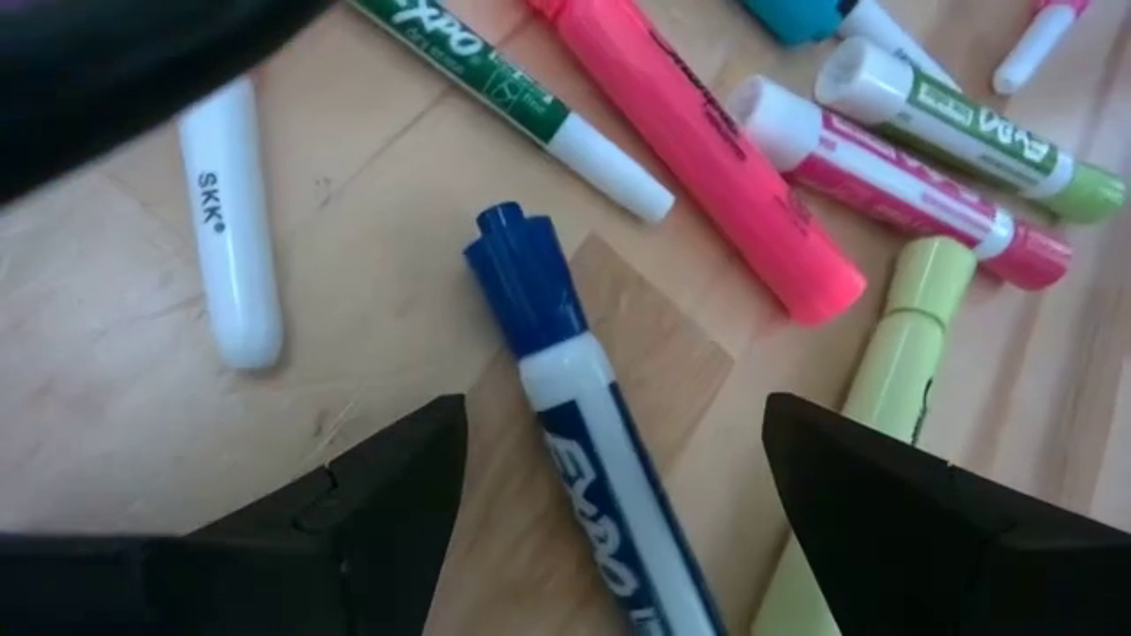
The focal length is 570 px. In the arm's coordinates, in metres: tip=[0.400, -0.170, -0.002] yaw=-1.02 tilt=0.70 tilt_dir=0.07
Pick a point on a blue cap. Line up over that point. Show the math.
Blue cap: pixel (529, 292)
Going straight down, the gripper lands at: (622, 422)
Error right in the picture: about -0.021 m
Error up in the picture: about 0.021 m
Picture right, in the arm's axes = (cos(yaw), sin(yaw)) = (cos(-1.02), sin(-1.02)) = (0.523, -0.852)
Picture up, in the arm's axes = (-sin(yaw), cos(yaw)) = (0.852, 0.523)
Move = error right * picture right + error up * picture up = -0.021 * (0.523, -0.852) + 0.021 * (0.852, 0.523) = (0.007, 0.029) m
Goal = tip + move = (0.400, -0.170) + (0.007, 0.029) = (0.407, -0.141) m
Length of the move = sqrt(0.007^2 + 0.029^2) = 0.030 m
Lined up already (within 0.02 m)? 0.030 >= 0.02, so no
